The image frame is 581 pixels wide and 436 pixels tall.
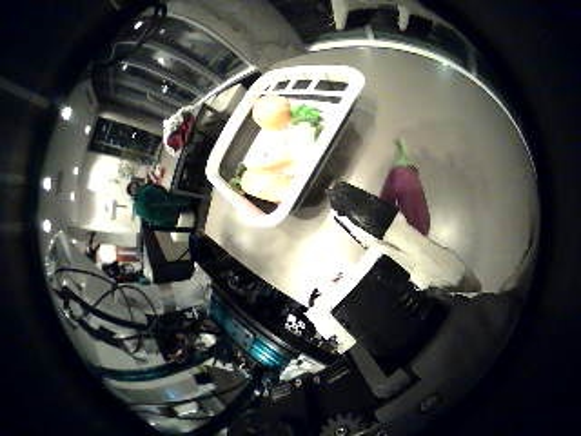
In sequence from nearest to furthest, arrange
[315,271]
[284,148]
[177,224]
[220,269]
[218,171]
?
[284,148]
[315,271]
[218,171]
[220,269]
[177,224]

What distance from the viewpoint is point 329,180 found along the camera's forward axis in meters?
0.30

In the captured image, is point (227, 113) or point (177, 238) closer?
point (227, 113)

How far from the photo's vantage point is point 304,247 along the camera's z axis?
1.043 feet

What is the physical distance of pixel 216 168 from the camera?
0.37 m

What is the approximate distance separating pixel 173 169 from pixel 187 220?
92.0 centimetres

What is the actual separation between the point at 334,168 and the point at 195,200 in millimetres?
2276

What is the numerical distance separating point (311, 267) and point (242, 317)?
25.3 cm

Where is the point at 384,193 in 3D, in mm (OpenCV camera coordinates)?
(159, -36, 196)

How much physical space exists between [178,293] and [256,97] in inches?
26.01

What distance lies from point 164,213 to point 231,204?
1.72m

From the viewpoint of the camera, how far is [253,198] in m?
0.32

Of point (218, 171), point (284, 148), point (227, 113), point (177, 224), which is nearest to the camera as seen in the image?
point (284, 148)

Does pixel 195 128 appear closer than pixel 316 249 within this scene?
No

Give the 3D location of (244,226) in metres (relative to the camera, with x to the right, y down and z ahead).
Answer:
(-0.142, 0.036, 0.425)

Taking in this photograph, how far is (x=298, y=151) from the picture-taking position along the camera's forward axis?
244 millimetres

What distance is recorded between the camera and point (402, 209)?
161 mm

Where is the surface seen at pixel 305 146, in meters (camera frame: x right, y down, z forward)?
(0.032, -0.127, 0.234)

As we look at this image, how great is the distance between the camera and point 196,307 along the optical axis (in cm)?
38.1

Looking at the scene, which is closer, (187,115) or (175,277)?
(175,277)

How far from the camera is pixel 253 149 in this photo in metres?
0.40

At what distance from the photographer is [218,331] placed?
36.3 centimetres

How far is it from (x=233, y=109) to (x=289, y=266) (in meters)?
2.03
